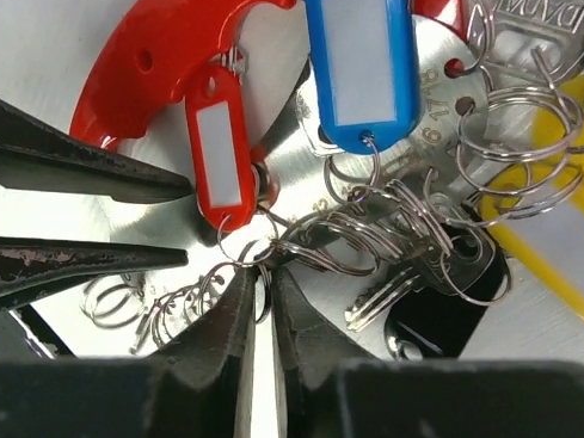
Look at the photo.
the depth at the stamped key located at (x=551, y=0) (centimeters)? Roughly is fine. 10 cm
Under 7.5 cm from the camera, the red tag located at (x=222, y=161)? no
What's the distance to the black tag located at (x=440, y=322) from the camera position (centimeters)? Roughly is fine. 12 cm
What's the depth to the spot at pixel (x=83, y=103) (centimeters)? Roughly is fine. 15 cm
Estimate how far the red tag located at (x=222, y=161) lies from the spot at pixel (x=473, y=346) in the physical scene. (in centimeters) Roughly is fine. 9 cm
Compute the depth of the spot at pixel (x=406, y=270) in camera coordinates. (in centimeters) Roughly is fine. 12 cm
